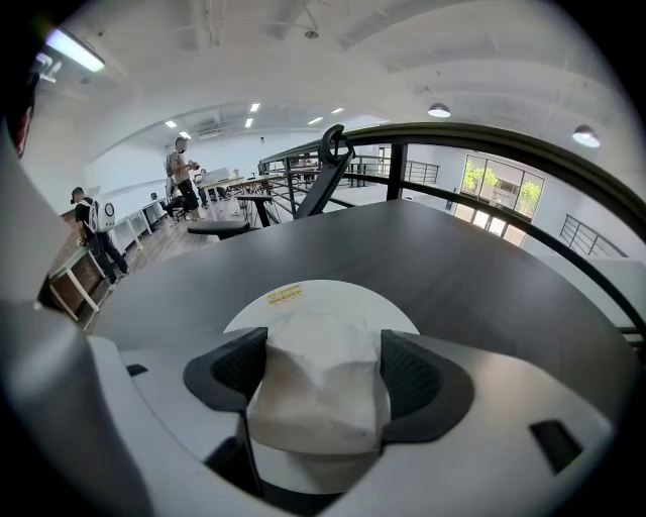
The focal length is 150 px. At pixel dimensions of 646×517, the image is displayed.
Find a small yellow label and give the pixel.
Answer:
[285, 296]

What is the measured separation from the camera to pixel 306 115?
4.88 metres

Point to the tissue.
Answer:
(317, 395)

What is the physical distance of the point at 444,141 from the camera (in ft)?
1.07

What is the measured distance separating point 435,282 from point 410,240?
0.10 meters

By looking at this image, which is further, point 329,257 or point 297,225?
point 297,225

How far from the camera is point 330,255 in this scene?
0.23 m

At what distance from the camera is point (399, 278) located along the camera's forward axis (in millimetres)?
183

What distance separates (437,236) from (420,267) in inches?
4.99

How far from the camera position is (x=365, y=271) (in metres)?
0.20

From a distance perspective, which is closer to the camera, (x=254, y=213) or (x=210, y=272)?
(x=210, y=272)

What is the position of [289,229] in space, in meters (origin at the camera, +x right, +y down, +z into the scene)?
(-0.068, -0.056, 0.296)

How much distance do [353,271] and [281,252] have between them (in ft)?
0.38

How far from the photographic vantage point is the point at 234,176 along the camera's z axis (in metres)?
3.16

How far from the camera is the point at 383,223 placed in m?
0.31

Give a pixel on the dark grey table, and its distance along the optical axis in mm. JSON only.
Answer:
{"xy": [455, 272], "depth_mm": 183}

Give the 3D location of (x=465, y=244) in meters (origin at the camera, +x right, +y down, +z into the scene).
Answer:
(0.282, -0.026, 0.238)

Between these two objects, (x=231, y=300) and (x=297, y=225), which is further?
(x=297, y=225)

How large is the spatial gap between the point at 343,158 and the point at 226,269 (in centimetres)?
53.3

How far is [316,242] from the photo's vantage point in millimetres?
255
